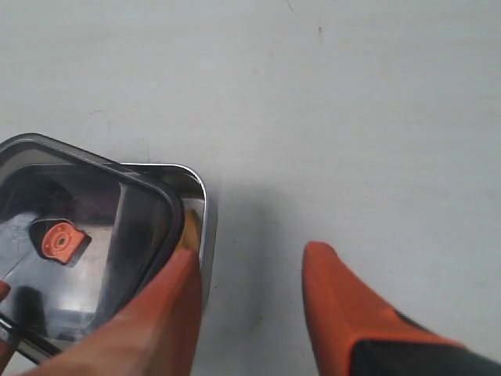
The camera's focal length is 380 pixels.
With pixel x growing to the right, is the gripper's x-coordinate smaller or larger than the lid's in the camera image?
Larger

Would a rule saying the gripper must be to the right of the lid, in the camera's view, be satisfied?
Yes

